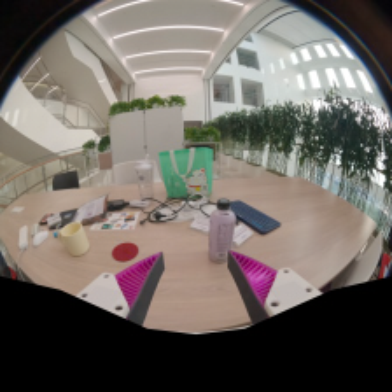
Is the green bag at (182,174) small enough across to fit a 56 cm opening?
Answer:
yep
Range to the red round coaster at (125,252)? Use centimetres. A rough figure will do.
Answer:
41
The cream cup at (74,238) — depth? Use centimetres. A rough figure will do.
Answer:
34
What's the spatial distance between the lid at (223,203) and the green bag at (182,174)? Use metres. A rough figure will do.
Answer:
0.45
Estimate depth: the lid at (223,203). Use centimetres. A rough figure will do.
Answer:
36
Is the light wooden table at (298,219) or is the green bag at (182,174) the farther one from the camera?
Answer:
green bag
